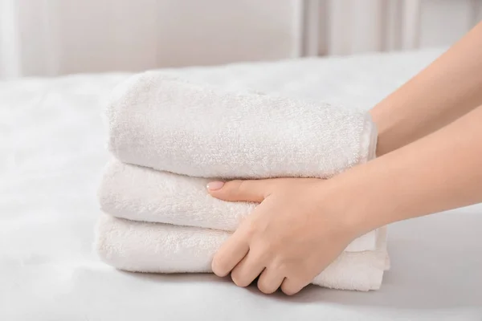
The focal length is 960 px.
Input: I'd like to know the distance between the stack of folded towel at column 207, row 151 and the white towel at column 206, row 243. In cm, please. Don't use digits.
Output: nine centimetres
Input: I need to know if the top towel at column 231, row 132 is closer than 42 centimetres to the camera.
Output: no
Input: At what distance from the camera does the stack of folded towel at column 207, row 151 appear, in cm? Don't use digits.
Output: ninety centimetres
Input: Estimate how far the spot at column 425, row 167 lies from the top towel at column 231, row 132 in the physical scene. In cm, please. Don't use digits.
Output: nineteen centimetres
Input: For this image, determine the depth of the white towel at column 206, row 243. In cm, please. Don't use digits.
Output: ninety-one centimetres
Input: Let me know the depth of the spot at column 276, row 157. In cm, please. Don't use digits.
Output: ninety centimetres
